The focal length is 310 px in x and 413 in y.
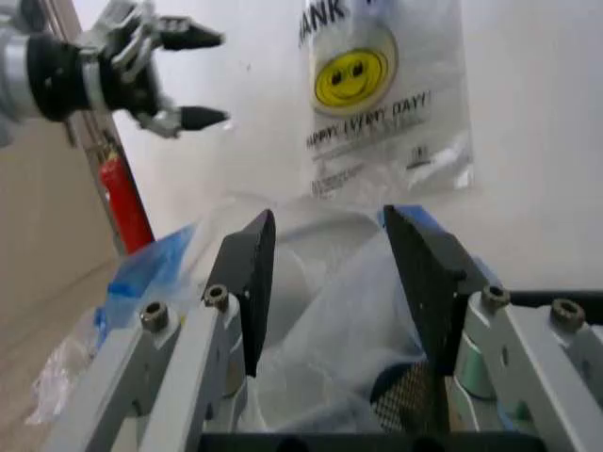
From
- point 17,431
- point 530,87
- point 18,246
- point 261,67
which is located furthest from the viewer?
point 18,246

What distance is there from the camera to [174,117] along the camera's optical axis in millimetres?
370

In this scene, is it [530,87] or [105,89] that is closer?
[105,89]

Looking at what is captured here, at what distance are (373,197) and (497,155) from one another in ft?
0.627

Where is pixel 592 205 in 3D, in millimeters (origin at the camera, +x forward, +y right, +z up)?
(414, 402, 24)

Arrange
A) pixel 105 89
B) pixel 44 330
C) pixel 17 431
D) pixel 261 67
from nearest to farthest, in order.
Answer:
1. pixel 105 89
2. pixel 261 67
3. pixel 17 431
4. pixel 44 330

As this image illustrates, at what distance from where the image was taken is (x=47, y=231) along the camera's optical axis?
194.0cm

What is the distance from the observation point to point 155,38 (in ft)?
0.968

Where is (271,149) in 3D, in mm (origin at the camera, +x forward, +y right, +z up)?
(656, -59, 129)

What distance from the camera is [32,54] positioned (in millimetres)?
299

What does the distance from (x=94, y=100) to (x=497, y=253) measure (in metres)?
0.584

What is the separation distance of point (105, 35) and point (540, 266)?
630 millimetres

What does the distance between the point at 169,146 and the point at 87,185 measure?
1736mm

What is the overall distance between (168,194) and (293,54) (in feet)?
1.711

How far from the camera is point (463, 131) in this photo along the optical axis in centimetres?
46.3

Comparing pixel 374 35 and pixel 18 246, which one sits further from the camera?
pixel 18 246

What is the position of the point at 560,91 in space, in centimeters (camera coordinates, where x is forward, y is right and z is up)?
(39.5, 34.2, 13.5)

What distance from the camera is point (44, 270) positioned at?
75.97 inches

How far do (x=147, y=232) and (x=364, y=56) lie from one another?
2.711 feet

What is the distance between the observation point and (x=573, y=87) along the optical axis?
38.8cm

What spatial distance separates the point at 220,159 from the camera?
2.441 feet

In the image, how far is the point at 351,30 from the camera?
47.2cm

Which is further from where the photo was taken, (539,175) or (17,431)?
(17,431)
